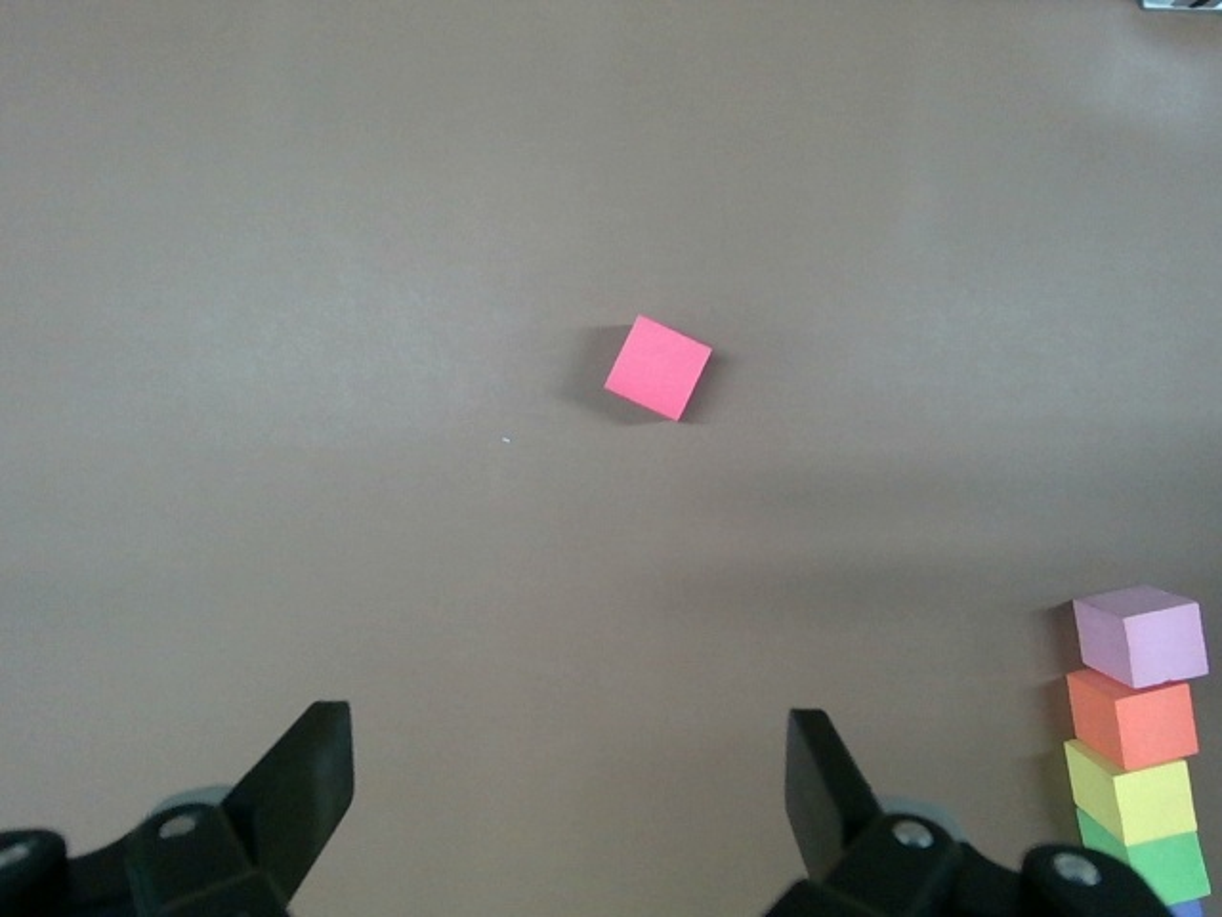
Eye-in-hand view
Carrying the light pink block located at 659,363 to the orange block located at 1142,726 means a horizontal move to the right in the frame.
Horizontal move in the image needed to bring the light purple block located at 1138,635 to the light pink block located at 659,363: left.
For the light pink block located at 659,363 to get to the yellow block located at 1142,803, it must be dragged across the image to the right.
